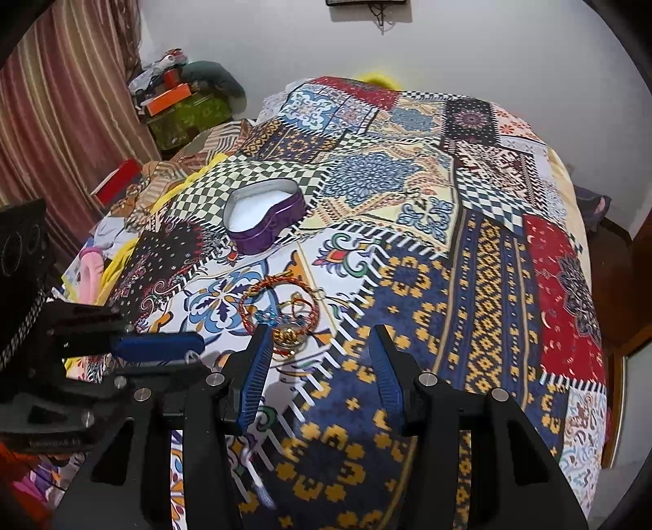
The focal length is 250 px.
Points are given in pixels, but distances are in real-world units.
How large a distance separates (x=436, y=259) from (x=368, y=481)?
0.17 m

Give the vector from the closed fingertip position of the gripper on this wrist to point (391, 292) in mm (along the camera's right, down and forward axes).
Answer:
(53, -20, 48)

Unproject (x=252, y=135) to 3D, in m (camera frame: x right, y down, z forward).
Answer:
(-0.159, -0.326, 0.540)

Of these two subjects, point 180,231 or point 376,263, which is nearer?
point 376,263

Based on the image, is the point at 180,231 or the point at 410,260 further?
the point at 180,231

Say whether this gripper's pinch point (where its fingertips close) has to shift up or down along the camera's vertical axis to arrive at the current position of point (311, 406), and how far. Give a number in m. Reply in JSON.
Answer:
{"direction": "down", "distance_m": 0.034}

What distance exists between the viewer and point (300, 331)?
0.16 m

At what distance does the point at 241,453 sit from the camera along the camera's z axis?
9.5cm

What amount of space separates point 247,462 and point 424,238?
0.21 metres

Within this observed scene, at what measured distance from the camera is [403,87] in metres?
1.01

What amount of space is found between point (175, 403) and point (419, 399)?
0.268 ft

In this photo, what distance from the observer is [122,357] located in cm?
10.8

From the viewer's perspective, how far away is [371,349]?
0.12 meters

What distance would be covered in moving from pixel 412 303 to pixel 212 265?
21.6 cm

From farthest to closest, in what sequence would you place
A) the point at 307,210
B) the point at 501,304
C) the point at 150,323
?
1. the point at 307,210
2. the point at 150,323
3. the point at 501,304

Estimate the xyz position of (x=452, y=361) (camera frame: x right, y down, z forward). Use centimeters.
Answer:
(8.7, 6.0, 13.8)

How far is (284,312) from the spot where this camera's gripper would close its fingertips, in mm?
54

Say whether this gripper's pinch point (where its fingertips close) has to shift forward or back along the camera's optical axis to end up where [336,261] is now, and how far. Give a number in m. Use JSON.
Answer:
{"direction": "forward", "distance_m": 0.071}

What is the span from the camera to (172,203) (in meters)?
0.39

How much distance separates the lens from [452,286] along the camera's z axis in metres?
0.18

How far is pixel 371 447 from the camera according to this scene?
10.2cm

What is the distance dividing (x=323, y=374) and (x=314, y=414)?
2.6 centimetres

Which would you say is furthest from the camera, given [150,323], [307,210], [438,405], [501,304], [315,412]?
[307,210]

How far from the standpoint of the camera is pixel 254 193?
0.995 ft

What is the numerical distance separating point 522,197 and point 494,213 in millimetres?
204

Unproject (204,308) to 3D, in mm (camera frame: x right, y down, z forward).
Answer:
(-91, 31, 187)

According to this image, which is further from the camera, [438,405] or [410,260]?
[410,260]
